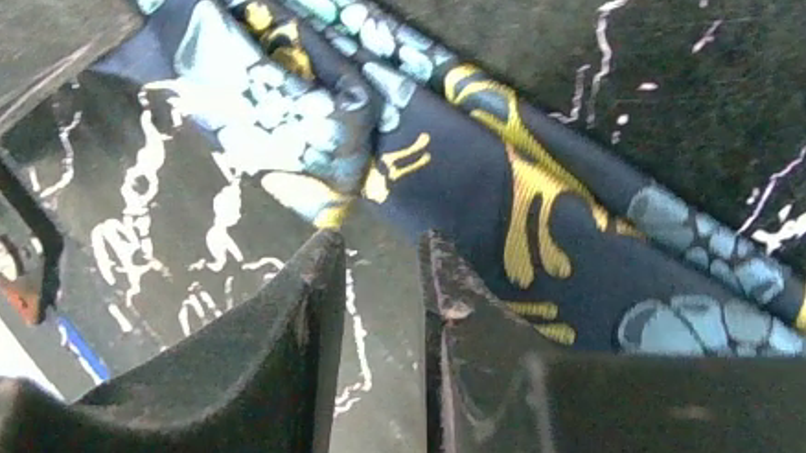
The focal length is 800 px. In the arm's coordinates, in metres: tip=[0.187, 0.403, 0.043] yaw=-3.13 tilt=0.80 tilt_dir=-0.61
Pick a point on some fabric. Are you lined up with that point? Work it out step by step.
Fabric: at (337, 105)
Going straight down, the gripper lands at: (417, 220)
Error right in the image: about -0.014 m
Error up in the image: about 0.022 m
Image right, in the arm's axes = (cos(yaw), sin(yaw)) = (cos(-3.13), sin(-3.13)) = (-1.000, -0.012)
Image up, in the arm's axes = (-sin(yaw), cos(yaw)) = (0.012, -1.000)
Move = error right * image right + error up * image up = -0.014 * (-1.000, -0.012) + 0.022 * (0.012, -1.000) = (0.014, -0.022) m
Goal = tip + move = (0.187, 0.403) + (0.014, -0.022) = (0.201, 0.381) m
Distance to move = sqrt(0.014^2 + (-0.022)^2) = 0.026 m
Lined up (within 0.02 m)? 0.026 >= 0.02, so no
